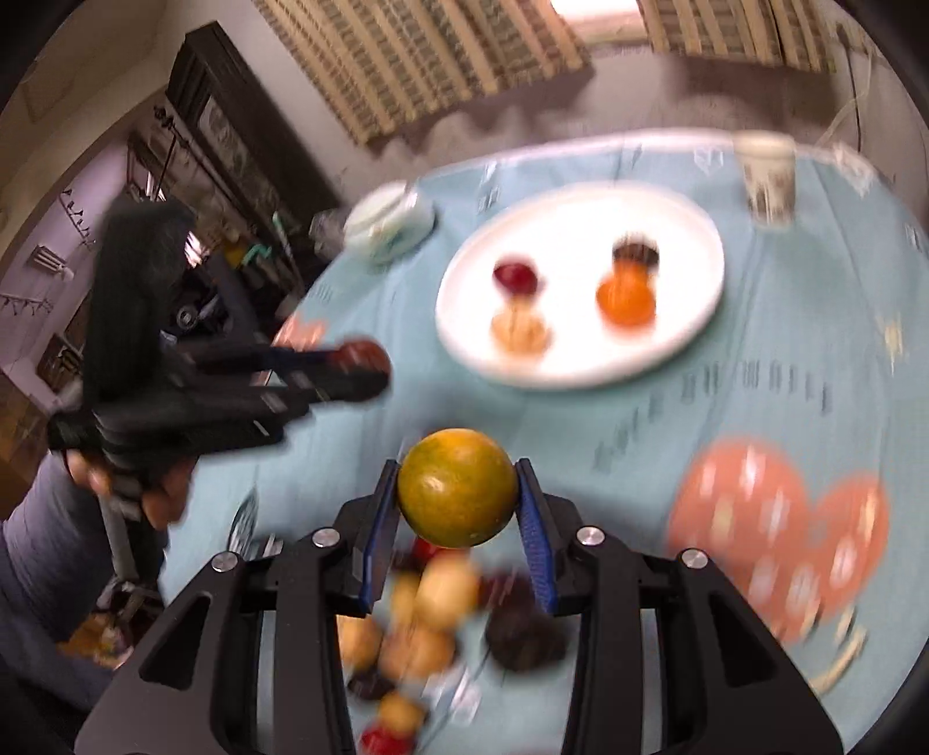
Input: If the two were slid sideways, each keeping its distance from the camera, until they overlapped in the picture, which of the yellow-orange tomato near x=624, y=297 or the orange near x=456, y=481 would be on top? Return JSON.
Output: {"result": "the orange"}
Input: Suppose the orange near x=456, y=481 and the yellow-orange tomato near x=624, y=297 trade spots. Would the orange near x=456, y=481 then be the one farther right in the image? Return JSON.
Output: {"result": "yes"}
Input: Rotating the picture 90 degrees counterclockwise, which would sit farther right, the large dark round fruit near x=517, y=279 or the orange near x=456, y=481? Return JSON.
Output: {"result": "the orange"}
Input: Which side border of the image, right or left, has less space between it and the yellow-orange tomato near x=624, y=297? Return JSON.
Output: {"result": "right"}
